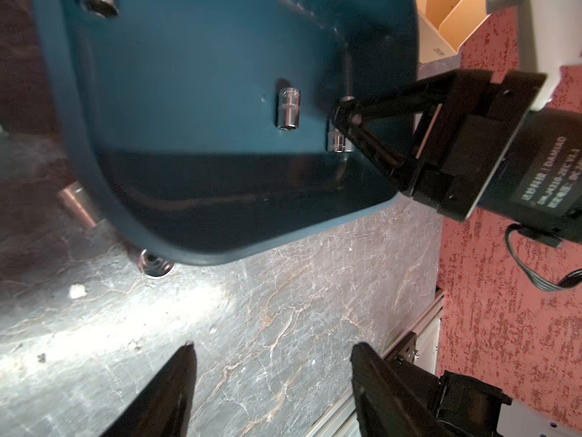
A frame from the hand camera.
Report fingertip-to-storage box at 457,28 range. Answer in centimeters. No need to be exact.
43 centimeters from the fingertips.
